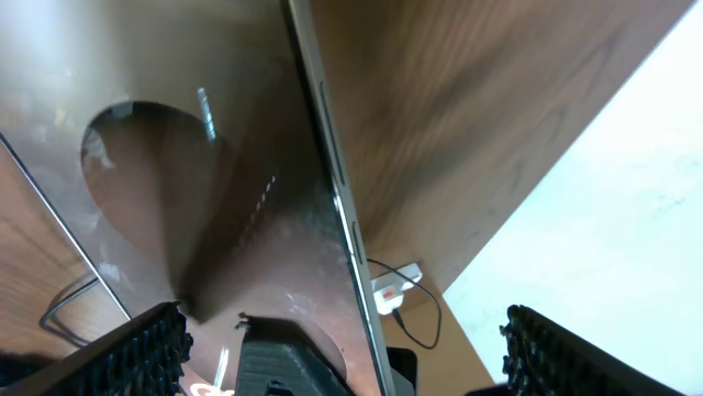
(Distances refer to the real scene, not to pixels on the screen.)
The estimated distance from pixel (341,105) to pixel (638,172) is 43.0 cm.
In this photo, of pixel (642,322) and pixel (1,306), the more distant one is pixel (642,322).
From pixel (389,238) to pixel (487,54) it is 29.6 cm.
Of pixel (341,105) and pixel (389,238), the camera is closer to pixel (341,105).
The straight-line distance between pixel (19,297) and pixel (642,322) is 74.9 cm.
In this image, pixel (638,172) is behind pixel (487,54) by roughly 17.5 cm.
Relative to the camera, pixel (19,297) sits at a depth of 29.2 cm.
